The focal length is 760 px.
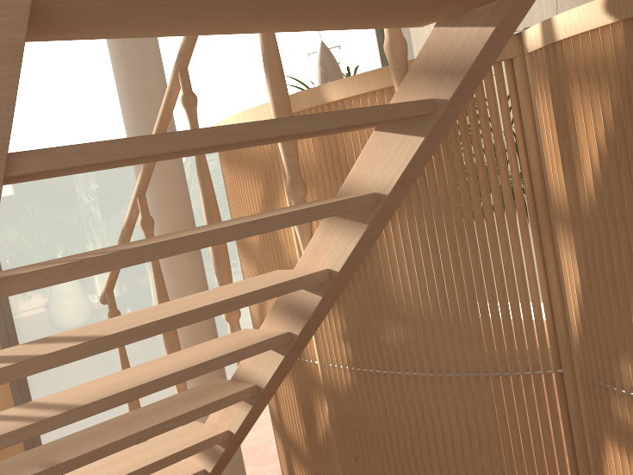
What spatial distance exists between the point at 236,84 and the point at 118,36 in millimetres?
4444

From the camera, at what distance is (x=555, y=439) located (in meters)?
1.81

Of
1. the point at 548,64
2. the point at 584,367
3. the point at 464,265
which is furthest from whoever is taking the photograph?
the point at 464,265

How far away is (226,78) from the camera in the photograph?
539 cm

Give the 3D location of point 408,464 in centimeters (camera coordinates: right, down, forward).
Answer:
(25, 61, 206)

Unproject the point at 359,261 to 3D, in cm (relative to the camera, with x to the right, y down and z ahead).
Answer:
(11, 6, 187)

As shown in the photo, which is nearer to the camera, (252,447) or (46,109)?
(252,447)

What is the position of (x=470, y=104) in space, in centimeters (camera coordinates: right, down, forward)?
(36, -31, 177)

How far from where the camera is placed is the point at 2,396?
431cm

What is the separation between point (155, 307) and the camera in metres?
1.77

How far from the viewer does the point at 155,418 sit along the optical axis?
2.08 meters

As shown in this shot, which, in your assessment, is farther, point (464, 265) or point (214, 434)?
point (214, 434)

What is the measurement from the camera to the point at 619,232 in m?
1.49

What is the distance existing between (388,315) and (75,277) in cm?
96

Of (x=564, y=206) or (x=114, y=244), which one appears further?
(x=114, y=244)

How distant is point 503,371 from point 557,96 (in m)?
0.67

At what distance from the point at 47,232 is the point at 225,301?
3.18 metres

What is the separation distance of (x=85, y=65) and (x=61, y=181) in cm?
74

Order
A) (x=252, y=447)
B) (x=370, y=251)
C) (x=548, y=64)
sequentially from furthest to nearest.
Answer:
(x=252, y=447) → (x=370, y=251) → (x=548, y=64)

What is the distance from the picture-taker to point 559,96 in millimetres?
1578

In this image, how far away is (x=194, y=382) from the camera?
3.12 metres

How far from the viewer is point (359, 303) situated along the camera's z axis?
2075mm

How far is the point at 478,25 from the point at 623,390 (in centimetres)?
80
